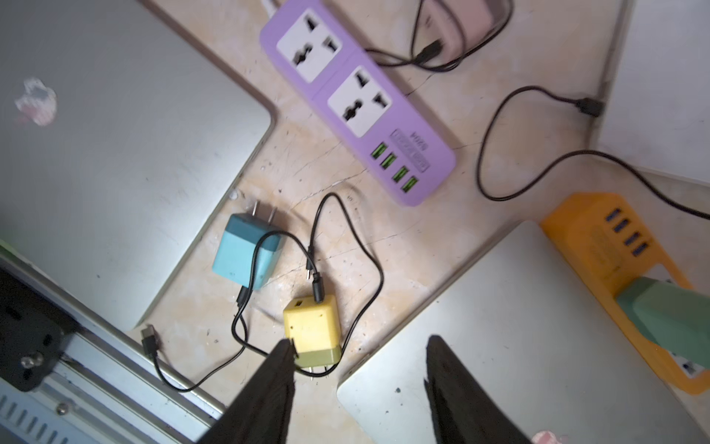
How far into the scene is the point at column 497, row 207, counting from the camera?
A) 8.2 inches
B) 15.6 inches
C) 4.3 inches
A) 8.2 inches
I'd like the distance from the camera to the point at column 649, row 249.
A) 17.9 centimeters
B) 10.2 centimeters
A) 17.9 centimeters
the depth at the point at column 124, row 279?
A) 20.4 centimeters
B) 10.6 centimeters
A) 20.4 centimeters
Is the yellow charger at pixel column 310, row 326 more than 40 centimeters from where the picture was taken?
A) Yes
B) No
B) No
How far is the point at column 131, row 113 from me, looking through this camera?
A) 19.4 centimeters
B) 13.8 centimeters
A) 19.4 centimeters
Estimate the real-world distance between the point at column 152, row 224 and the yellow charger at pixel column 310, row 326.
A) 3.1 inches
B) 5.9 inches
B) 5.9 inches
